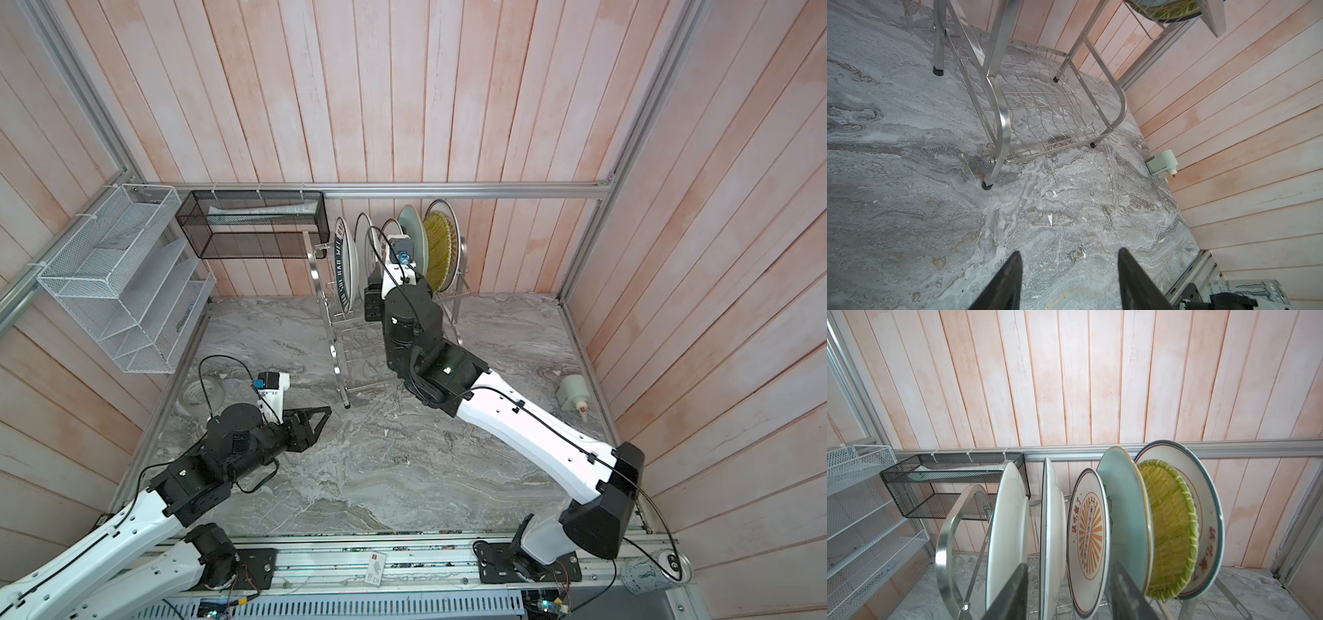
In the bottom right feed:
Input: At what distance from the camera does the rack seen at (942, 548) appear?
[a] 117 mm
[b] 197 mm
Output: b
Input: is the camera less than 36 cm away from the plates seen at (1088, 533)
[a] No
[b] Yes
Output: b
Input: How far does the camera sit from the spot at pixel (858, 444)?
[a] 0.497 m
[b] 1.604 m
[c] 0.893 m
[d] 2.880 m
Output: a
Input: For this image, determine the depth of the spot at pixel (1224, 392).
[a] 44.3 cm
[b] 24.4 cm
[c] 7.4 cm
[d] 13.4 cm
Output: a
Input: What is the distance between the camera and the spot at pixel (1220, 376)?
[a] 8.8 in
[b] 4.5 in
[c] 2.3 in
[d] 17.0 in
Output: d
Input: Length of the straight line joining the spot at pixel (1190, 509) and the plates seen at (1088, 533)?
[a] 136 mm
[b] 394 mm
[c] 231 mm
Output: a
